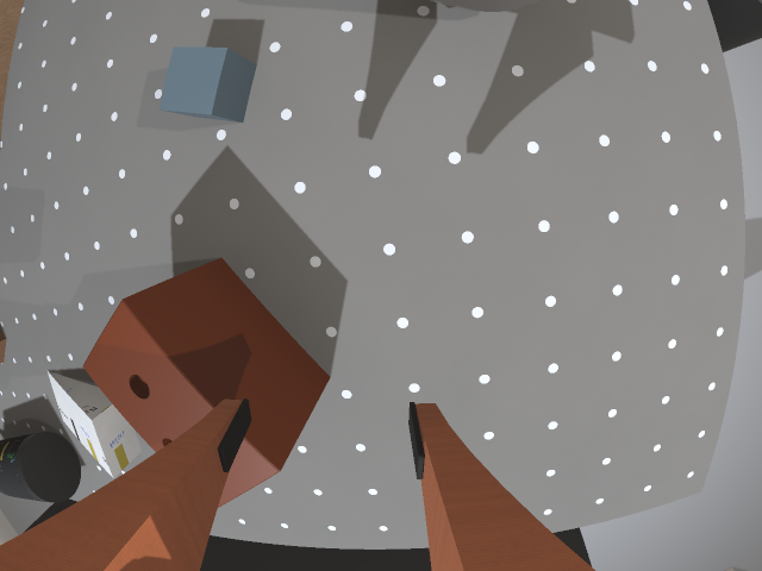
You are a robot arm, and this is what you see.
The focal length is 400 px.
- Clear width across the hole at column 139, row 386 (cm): 1
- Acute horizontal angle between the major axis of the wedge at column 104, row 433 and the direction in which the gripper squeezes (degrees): 1
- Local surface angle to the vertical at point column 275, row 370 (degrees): 0
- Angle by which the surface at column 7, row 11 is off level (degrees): 90
